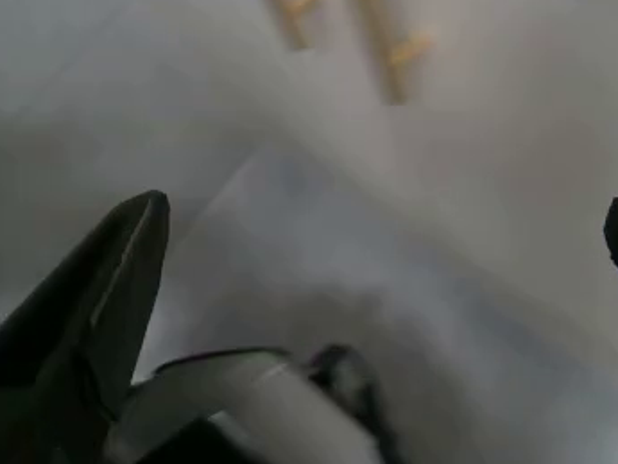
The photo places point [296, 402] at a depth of 70.3 centimetres.
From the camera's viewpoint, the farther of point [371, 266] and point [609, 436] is point [371, 266].
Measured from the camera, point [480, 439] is 71.8 centimetres away.
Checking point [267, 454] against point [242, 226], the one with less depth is point [267, 454].
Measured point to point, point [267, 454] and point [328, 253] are 30.0 centimetres apart.
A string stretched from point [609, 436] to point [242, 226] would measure 58.8 centimetres.
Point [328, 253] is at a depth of 86.6 centimetres.
